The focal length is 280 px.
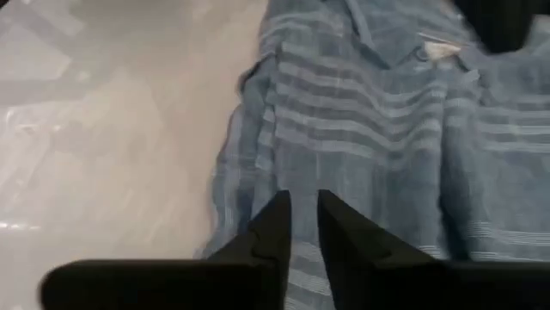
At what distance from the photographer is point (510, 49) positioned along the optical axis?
4.73 inches

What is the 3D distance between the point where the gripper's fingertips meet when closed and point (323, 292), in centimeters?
6.2

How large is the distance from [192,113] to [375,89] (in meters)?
0.139

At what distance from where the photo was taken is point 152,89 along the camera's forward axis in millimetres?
215

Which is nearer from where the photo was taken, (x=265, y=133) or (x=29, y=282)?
(x=29, y=282)

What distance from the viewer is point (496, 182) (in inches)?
7.41

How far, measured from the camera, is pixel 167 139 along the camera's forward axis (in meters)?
0.196

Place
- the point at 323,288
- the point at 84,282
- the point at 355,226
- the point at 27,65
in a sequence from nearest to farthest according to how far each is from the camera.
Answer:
1. the point at 84,282
2. the point at 355,226
3. the point at 323,288
4. the point at 27,65

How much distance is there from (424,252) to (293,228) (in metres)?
0.098

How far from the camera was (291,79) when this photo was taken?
0.193 meters

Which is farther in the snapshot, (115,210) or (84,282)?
(115,210)

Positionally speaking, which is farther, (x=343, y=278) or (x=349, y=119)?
(x=349, y=119)

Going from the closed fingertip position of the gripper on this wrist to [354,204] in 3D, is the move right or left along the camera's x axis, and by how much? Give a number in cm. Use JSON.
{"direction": "right", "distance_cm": 3.7}

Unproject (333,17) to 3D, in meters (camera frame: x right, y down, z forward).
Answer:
(0.047, -0.112, 0.224)

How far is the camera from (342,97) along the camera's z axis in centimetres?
19.6

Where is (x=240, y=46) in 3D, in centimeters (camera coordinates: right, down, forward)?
(-3.2, -9.8, 24.8)

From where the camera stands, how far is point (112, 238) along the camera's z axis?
0.161 m

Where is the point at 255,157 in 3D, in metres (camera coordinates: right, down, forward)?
(-0.012, 0.001, 0.167)

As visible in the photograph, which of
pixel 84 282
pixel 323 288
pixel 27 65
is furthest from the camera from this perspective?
pixel 27 65

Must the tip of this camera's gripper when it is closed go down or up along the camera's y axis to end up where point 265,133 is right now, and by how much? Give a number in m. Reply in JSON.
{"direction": "up", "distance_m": 0.032}

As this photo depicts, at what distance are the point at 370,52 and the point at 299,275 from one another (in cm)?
17.8

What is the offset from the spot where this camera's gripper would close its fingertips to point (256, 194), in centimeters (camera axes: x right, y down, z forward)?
(-2.2, 0.3, 5.1)

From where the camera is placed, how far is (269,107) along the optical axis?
0.593ft

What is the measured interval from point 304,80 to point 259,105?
3.9cm

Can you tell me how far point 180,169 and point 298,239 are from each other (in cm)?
9.1

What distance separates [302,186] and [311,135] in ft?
0.115

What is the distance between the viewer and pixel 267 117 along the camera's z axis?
0.579 feet
